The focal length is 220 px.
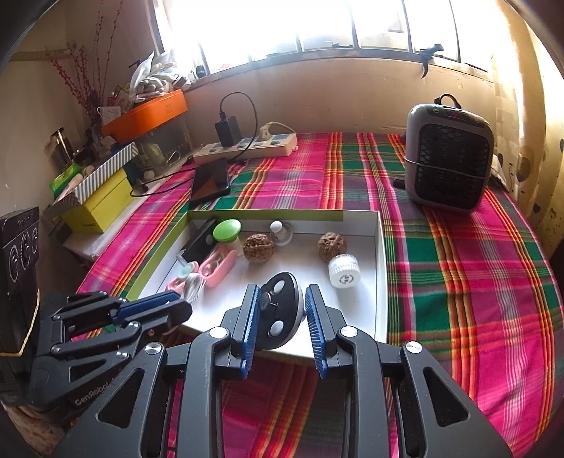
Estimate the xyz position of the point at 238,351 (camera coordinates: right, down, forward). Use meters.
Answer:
(-0.016, 0.043, 0.073)

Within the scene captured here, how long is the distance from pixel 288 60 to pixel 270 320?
57.4 cm

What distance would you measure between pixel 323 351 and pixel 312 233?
0.180 meters

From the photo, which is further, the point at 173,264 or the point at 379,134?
the point at 379,134

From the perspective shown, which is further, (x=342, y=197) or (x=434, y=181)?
(x=342, y=197)

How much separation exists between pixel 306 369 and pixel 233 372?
10.4 centimetres

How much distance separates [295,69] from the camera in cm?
42.5

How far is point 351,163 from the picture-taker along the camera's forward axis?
0.356m

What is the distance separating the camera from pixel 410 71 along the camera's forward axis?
1.084ft

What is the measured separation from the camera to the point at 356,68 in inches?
14.92

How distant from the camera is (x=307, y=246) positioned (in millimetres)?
233

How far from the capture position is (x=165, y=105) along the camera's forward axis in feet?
1.459

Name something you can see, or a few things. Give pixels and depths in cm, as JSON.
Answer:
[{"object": "plaid tablecloth", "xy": [441, 282], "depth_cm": 16.4}, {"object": "orange box", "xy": [148, 113], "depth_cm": 40.8}, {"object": "grey space heater", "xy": [449, 155], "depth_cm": 17.7}]

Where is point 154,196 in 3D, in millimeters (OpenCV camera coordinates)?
(-287, -92, 432)

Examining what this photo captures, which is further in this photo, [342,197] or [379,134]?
[379,134]

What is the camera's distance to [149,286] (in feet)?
0.699

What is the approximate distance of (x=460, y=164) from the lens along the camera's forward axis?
174mm

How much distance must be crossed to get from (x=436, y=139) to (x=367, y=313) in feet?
0.654
